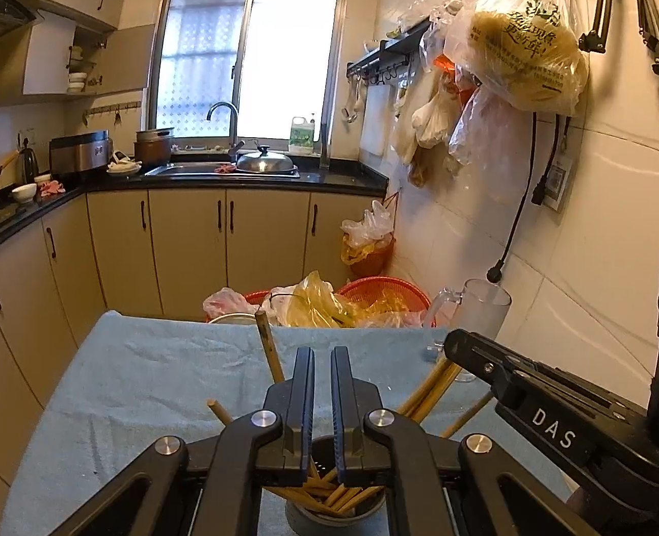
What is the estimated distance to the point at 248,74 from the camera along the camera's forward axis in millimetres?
1601

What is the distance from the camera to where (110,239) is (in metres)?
1.254

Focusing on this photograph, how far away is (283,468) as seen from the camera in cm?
6.3

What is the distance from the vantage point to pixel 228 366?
427mm

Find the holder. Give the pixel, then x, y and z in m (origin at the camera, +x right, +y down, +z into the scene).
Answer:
(333,517), at (0.004, 0.186, 0.180)

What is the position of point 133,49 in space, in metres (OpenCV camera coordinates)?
(-1.168, -1.326, 1.261)

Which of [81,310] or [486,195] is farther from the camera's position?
[81,310]

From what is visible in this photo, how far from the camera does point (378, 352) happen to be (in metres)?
0.505

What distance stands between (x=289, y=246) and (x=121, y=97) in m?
1.429

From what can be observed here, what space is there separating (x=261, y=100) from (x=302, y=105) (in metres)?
0.254

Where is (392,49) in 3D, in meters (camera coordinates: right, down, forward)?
(0.256, -0.872, 1.014)

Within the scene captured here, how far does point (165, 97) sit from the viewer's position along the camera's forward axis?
1576 mm

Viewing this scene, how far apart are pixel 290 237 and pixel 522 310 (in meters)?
1.056

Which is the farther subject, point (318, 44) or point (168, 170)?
point (318, 44)

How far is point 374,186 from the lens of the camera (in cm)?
139.3

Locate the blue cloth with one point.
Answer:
(147, 378)

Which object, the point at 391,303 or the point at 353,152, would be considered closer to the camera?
the point at 391,303

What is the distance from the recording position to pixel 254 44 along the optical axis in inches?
59.75

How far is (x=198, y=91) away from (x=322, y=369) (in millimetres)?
1900
